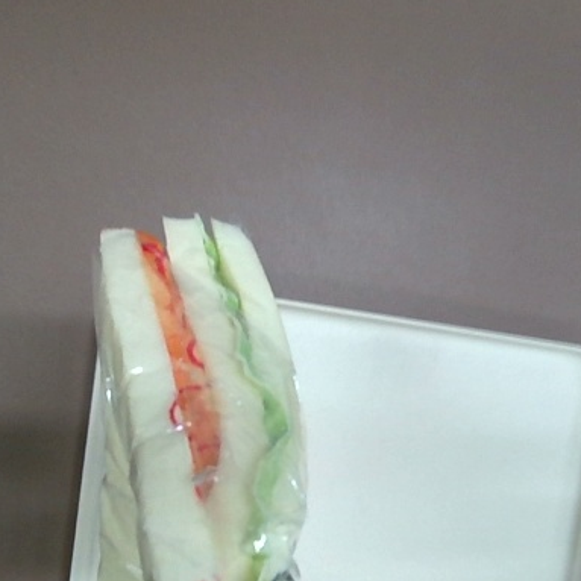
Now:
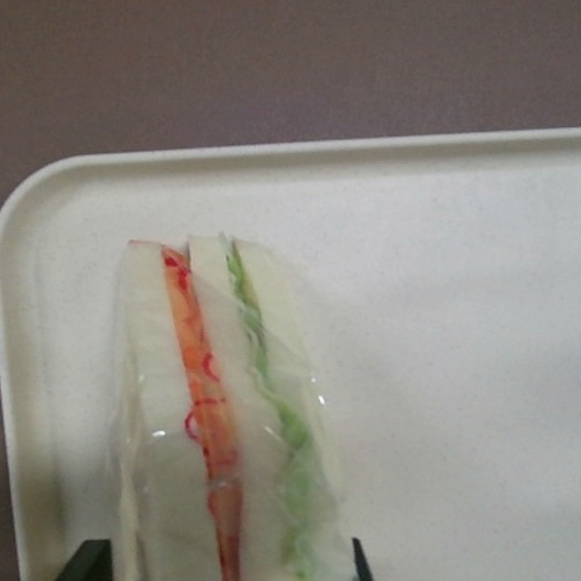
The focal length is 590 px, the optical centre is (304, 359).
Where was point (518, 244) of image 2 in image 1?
[370, 370]
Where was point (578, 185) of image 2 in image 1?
[407, 346]
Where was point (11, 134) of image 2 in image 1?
hidden
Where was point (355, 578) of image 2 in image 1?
on the gripper
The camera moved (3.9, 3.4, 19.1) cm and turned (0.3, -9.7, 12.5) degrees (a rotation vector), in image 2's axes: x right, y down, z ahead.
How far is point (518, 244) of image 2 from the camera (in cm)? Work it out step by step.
Same point in image 1: (370, 370)
Lens distortion: small
Corrected for the turn = (370, 370) rotated by (-0.3, 9.7, -12.5) degrees = (475, 347)
Parallax in y = 347 - 244 = 103 px
Pixels from centre = 347 - 359 = -12 px
Depth = (focal length * move down - pixels from centre * move ahead) / parallax = (590 * 3.4 - (-12) * 19.1) / 103 = (2006 - (-229.2)) / 103 = 2235.2 / 103 = 21.7 cm
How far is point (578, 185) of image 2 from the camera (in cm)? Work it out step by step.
Same point in image 1: (407, 346)
Lens distortion: small
Corrected for the turn = (407, 346) rotated by (-0.3, 9.7, -12.5) degrees = (508, 314)
Parallax in y = 314 - 185 = 129 px
Pixels from centre = 314 - 359 = -45 px
Depth = (focal length * move down - pixels from centre * move ahead) / parallax = (590 * 3.4 - (-45) * 19.1) / 129 = (2006 - (-859.5)) / 129 = 2865.5 / 129 = 22.2 cm
